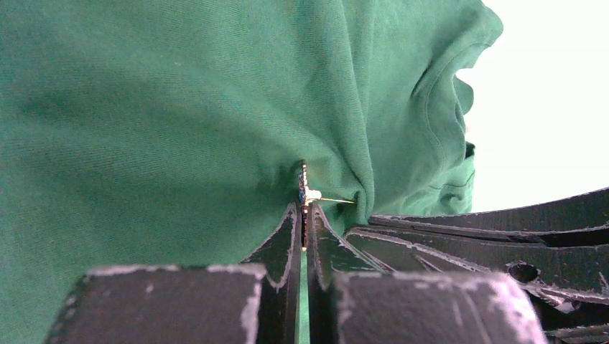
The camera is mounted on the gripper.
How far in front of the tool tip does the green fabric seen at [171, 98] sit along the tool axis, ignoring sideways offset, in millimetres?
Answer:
10 mm.
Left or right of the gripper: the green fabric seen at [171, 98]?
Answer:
Left.
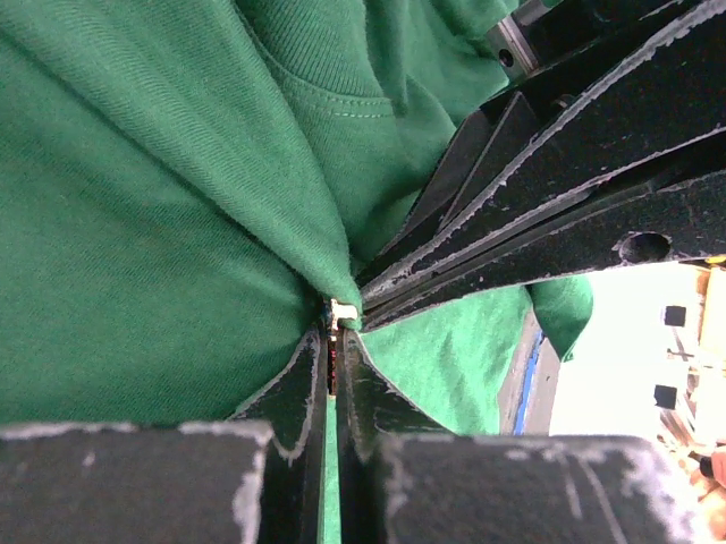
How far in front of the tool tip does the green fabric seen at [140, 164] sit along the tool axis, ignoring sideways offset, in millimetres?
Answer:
9 mm.
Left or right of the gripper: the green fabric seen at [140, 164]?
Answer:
Left.
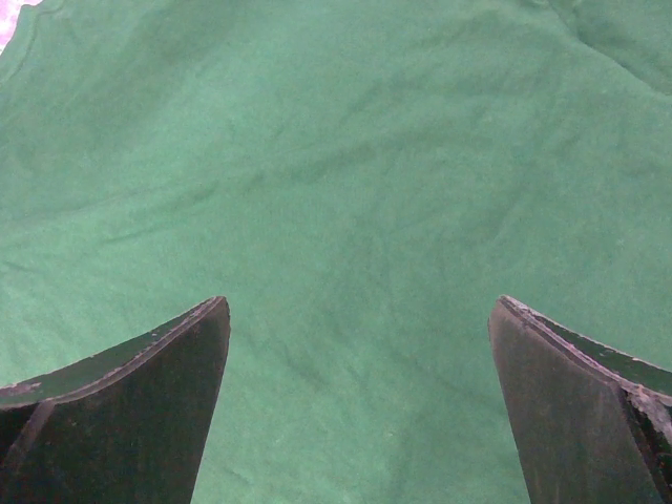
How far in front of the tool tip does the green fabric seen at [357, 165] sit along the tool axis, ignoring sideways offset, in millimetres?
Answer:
139 mm.
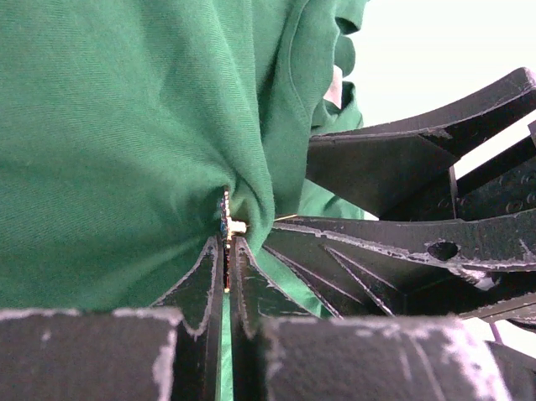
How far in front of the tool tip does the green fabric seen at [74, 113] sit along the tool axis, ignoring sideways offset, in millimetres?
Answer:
11 mm.
